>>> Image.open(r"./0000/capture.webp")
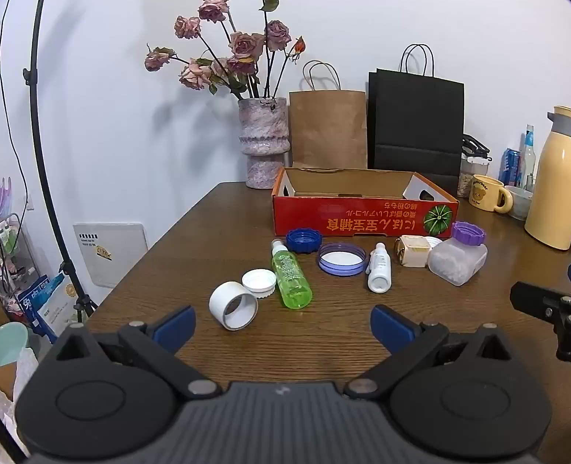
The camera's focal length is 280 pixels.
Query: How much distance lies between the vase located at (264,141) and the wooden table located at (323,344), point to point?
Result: About 53.1 centimeters.
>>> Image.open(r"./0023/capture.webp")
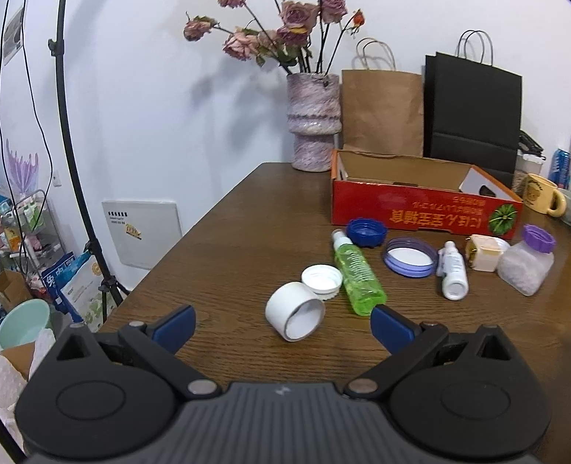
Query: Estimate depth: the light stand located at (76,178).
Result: About 55.1 centimeters.
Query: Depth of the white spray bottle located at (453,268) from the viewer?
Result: About 25.6 centimeters.
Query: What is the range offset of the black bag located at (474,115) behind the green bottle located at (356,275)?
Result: About 24.2 centimeters.
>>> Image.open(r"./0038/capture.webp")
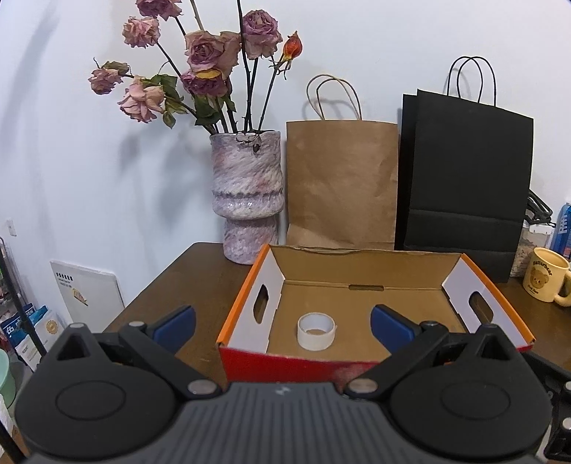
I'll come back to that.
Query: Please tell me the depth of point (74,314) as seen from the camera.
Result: About 89.1 centimeters.
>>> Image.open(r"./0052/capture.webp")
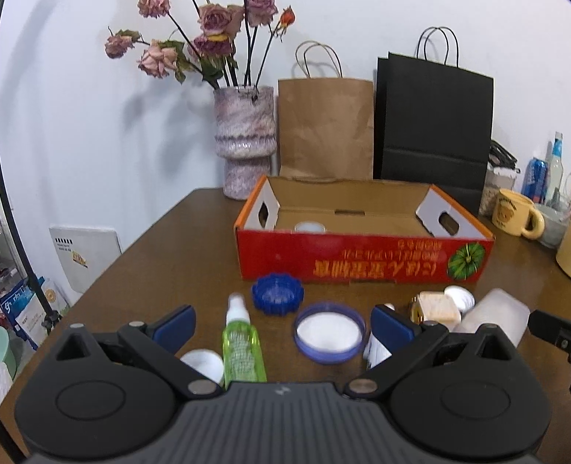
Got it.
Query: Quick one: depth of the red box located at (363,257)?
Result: About 30.2 centimeters.
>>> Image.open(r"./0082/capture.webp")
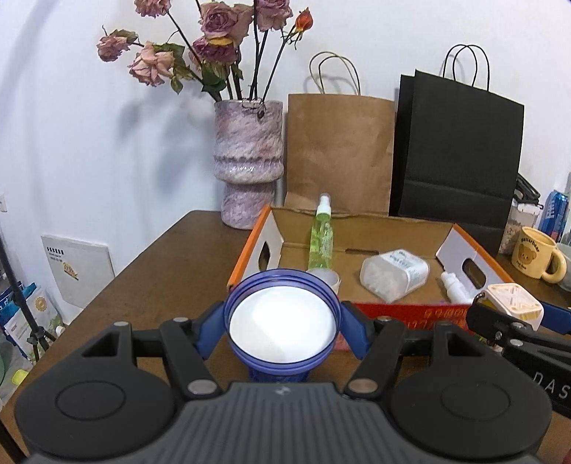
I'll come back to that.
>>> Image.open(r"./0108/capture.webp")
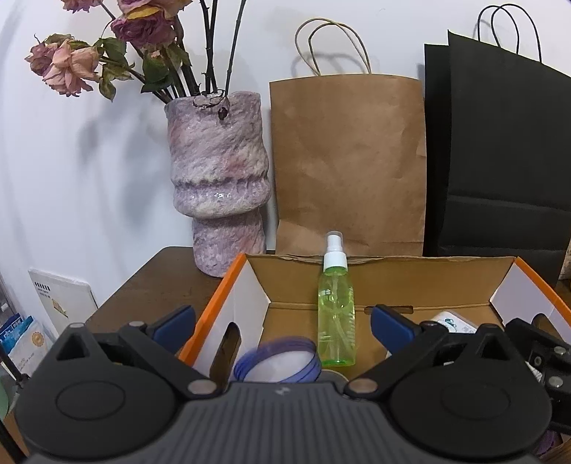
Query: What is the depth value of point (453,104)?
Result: About 24.1 centimeters.
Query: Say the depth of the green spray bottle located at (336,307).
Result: About 22.5 centimeters.
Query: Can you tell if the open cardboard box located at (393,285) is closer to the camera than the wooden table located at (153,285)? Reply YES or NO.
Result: YES.
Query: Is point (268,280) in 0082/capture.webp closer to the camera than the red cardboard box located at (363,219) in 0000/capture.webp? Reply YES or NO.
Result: YES.
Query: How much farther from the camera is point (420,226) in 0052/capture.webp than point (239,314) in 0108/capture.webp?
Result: 24.0 centimeters.
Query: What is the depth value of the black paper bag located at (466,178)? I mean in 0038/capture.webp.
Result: About 38.5 centimeters.
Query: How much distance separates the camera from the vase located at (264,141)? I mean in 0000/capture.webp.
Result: About 65.5 centimeters.
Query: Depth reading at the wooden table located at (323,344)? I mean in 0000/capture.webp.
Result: About 24.9 centimeters.
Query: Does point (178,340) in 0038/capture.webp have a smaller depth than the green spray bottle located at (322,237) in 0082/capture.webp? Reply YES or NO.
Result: YES.
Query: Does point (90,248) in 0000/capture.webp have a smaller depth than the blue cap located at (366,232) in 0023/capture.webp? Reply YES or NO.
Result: NO.
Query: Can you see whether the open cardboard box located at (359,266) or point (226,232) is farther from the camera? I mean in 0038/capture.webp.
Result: Point (226,232).
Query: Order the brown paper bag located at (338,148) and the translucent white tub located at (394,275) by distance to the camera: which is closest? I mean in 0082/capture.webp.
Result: The translucent white tub.
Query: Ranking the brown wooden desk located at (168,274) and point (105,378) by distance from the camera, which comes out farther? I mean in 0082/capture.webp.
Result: The brown wooden desk located at (168,274).
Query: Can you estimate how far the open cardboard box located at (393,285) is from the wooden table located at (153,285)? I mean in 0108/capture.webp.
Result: About 31.7 centimeters.
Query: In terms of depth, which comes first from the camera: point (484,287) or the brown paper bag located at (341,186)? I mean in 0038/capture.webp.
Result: Point (484,287).
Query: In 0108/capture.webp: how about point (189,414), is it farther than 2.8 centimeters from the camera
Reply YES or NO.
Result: YES.
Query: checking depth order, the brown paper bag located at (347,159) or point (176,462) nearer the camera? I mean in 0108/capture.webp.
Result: Point (176,462).
